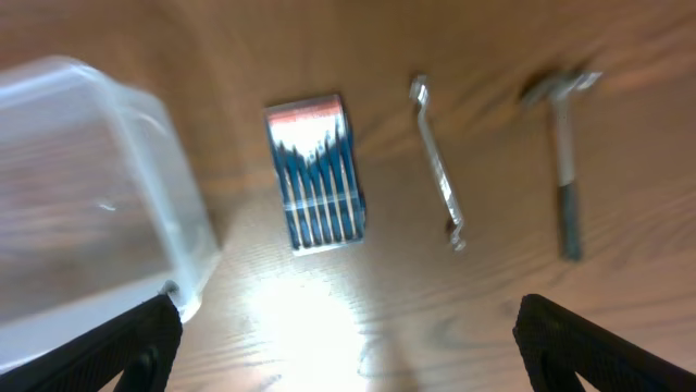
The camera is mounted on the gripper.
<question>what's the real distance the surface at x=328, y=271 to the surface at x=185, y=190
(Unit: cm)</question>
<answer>15.7 centimeters</answer>
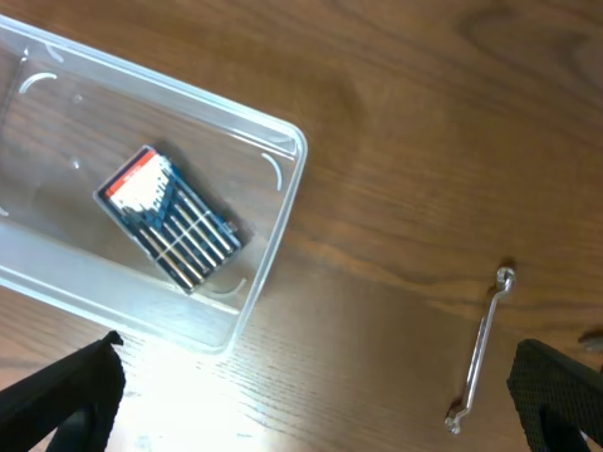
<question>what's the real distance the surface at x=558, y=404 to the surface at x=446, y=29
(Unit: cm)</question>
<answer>38.3 centimeters</answer>
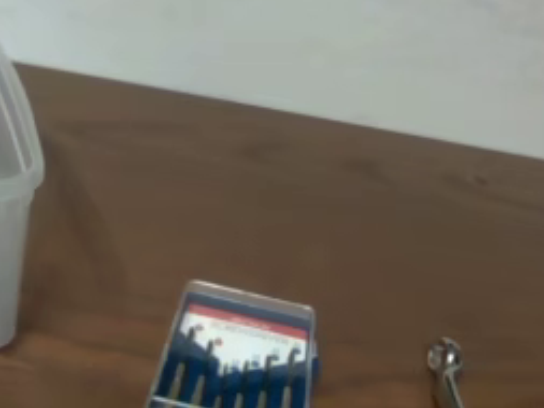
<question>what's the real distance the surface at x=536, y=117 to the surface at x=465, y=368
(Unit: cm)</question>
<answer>30.4 centimeters</answer>
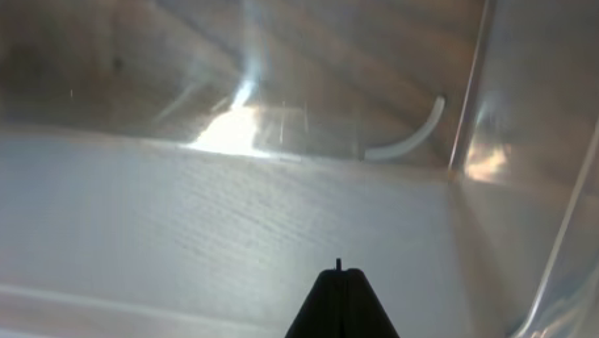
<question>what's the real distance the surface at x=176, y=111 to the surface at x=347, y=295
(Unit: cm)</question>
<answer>13.1 centimeters</answer>
